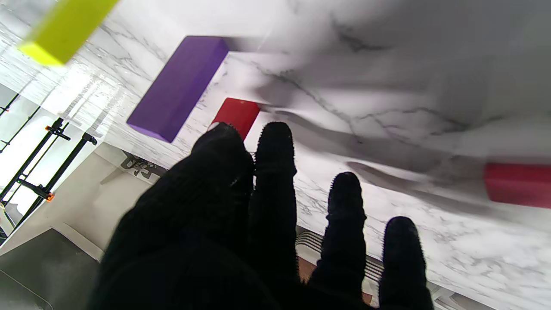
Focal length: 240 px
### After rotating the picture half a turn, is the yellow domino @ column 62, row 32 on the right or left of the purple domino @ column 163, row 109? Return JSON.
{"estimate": "right"}

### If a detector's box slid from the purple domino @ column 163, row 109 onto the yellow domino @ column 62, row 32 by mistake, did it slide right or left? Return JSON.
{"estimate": "left"}

